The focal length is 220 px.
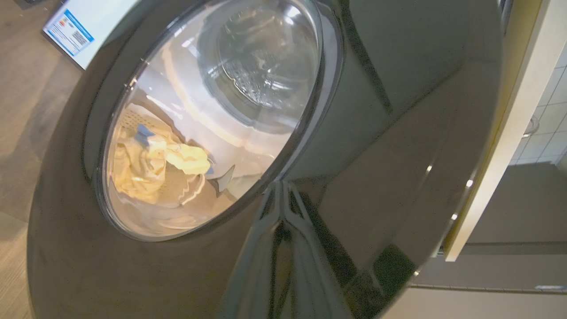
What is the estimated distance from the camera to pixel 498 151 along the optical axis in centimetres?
46.7
